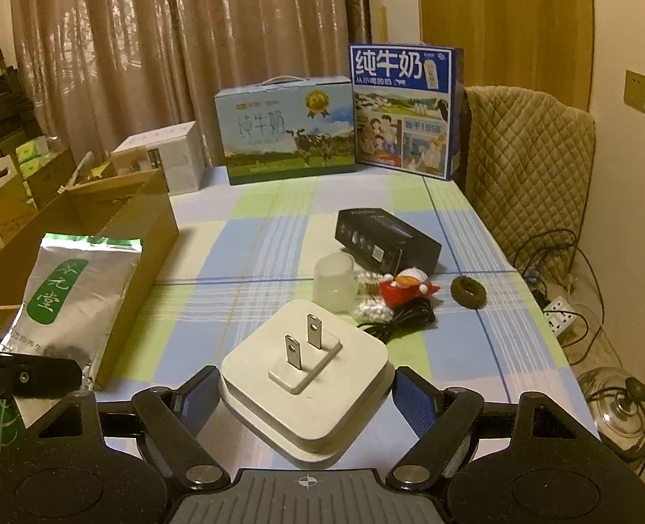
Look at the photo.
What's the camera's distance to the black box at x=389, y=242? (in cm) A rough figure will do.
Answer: 41
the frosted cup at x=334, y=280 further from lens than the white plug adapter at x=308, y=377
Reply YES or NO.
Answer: YES
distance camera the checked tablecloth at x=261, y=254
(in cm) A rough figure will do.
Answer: 52
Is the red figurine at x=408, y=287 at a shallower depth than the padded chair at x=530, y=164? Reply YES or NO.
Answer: YES
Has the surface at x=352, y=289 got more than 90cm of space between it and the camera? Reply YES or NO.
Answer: NO
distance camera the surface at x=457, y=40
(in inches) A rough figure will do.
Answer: 25
